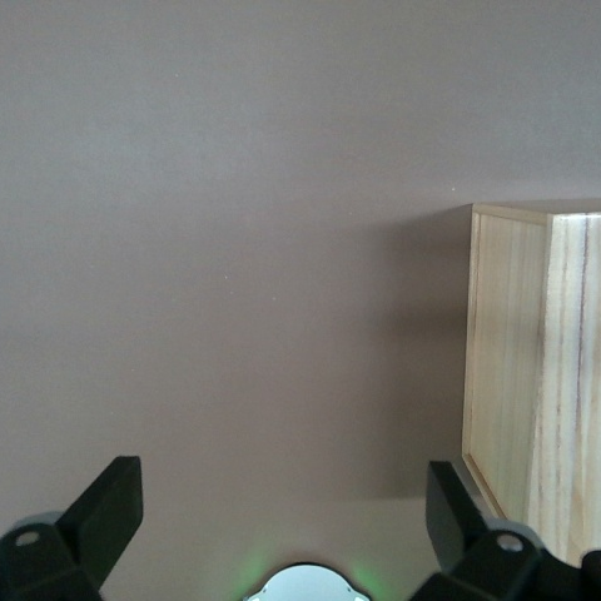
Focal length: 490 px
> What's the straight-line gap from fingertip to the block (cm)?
37.2cm
